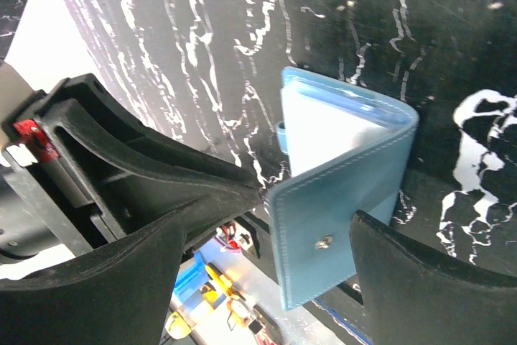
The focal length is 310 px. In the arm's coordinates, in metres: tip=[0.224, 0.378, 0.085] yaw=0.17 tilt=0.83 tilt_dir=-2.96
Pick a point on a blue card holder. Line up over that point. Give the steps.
Blue card holder: pixel (353, 183)
Going straight down, the gripper lands at: (339, 158)
Offset right in the picture ≈ 0.024 m
Offset up in the picture ≈ 0.022 m, ignoring height (the point only appears below the landing spot because of the viewpoint)
Picture right, in the arm's axes = (cos(yaw), sin(yaw)) = (cos(0.17), sin(0.17)) = (0.986, 0.169)
Picture up, in the arm's axes = (-sin(yaw), cos(yaw)) = (-0.169, 0.986)
Move = offset right × picture right + offset up × picture up = 0.024 × (0.986, 0.169) + 0.022 × (-0.169, 0.986) = (0.020, 0.026) m
Target = tip + move = (0.224, 0.378) + (0.020, 0.026) = (0.244, 0.404) m
Length of the move = √(0.020² + 0.026²) = 0.033 m
Lined up already (within 0.02 m)? 0.033 ≥ 0.02, so no
